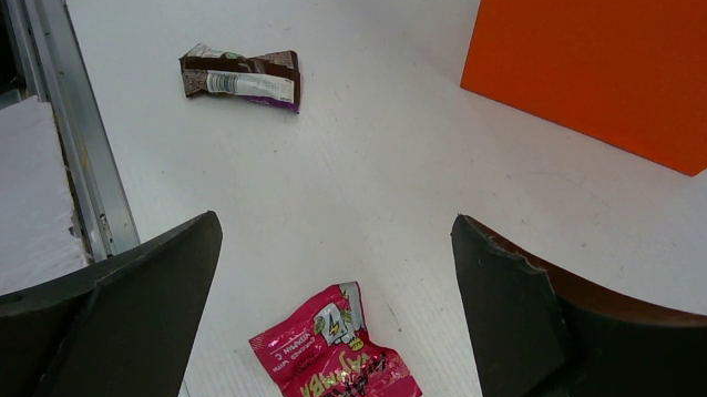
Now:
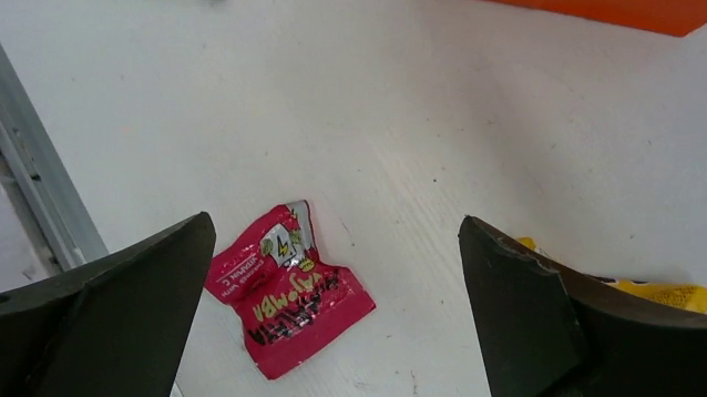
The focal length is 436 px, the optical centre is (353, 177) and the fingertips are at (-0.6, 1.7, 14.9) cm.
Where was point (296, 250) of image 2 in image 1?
[347, 328]
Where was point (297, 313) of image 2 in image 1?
[344, 394]
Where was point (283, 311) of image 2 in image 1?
[330, 391]
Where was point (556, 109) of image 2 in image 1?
[583, 212]
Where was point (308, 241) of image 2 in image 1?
[358, 321]
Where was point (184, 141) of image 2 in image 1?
[250, 227]
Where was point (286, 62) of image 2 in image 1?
[344, 165]
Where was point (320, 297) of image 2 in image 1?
[368, 379]
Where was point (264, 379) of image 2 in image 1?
out of view
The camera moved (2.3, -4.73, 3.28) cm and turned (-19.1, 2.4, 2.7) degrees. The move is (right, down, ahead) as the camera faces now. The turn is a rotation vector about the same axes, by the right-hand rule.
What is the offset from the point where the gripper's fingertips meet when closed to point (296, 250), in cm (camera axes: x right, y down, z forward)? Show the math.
In image 1: (347, 328)
Lens distortion: small
With the camera's turn undone = (347, 328) rotated by (19.1, -2.4, -2.7) degrees = (333, 178)
Disparity in y = 178 - 250 = -72 px
Pixels from centre = 178 - 177 = 1 px
Depth = (focal length * move down - pixels from centre * move ahead) / disparity = (436 * (-4.73) - 1 * 3.28) / (-72) = (-2062.28 - 3.28) / (-72) = -2065.56 / (-72) = 28.7 cm
Right of the camera = (x - centre x) * depth / focal length = (296 - 353) * 28.7 / 436 = -3.8 cm
Down from the camera = (y - centre y) * depth / focal length = (250 - 177) * 28.7 / 436 = 4.8 cm
From the fingertips = (right, down, depth) - fingertips = (-3.8, 4.8, 28.7) - (-0.6, 1.7, 14.9) = (-3.2, 3.1, 13.8) cm
Between the fingers? no
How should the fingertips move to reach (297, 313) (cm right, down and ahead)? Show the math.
In image 1: (344, 394)
Lens distortion: small
With the camera's turn undone = (344, 394) rotated by (19.1, -2.4, -2.7) degrees = (333, 234)
Disparity in y = 234 - 313 = -79 px
Pixels from centre = 234 - 177 = 57 px
Depth = (focal length * move down - pixels from centre * move ahead) / disparity = (436 * (-4.73) - 57 * 3.28) / (-79) = (-2062.28 - 186.96) / (-79) = -2249.24 / (-79) = 28.5 cm
Right of the camera = (x - centre x) * depth / focal length = (297 - 353) * 28.5 / 436 = -3.7 cm
Down from the camera = (y - centre y) * depth / focal length = (313 - 177) * 28.5 / 436 = 8.9 cm
From the fingertips = (right, down, depth) - fingertips = (-3.7, 8.9, 28.5) - (-0.6, 1.7, 14.9) = (-3.1, 7.2, 13.6) cm
Between the fingers? no
